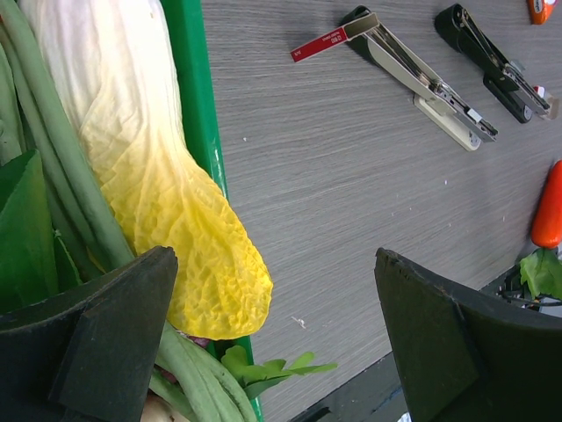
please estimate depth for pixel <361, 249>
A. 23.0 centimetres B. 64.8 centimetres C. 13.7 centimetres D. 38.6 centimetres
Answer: D
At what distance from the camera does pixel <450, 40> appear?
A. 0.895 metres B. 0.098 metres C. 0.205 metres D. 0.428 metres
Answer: D
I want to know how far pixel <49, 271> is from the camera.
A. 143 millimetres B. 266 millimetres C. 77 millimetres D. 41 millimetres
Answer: A
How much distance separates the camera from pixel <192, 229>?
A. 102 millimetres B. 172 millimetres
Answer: B
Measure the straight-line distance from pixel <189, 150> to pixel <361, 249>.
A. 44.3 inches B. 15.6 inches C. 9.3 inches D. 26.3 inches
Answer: C
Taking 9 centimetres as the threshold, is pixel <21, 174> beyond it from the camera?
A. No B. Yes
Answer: B
